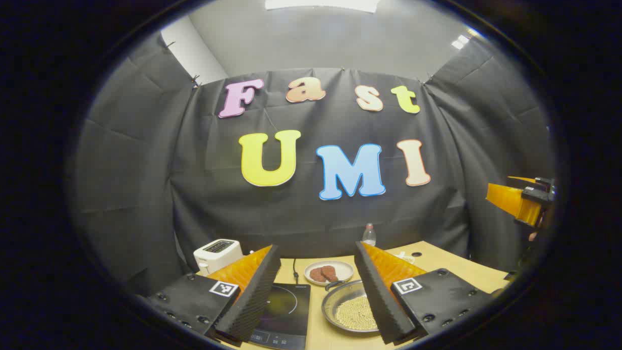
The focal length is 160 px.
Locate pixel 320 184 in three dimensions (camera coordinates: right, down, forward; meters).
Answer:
(0.051, 0.058, 0.855)

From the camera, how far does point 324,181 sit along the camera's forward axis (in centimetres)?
85.9

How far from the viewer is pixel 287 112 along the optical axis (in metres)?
0.94

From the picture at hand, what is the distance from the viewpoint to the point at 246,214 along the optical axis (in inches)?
31.81

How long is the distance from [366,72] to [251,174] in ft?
4.06

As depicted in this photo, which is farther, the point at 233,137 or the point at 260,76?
the point at 260,76

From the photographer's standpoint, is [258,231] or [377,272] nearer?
[377,272]

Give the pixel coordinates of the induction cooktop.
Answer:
(285, 314)

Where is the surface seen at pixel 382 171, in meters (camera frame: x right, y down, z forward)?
(0.409, -0.023, 0.865)

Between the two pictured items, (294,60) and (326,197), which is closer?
(326,197)

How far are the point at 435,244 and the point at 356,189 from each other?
0.67 m

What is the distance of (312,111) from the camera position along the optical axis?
3.096 ft

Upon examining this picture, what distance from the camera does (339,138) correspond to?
91.3cm

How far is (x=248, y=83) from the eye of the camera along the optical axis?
989 mm

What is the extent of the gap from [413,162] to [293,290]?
38.29 inches

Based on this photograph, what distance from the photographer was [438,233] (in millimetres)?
737

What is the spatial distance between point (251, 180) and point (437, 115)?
1.41 meters

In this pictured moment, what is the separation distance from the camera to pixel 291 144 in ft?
2.92
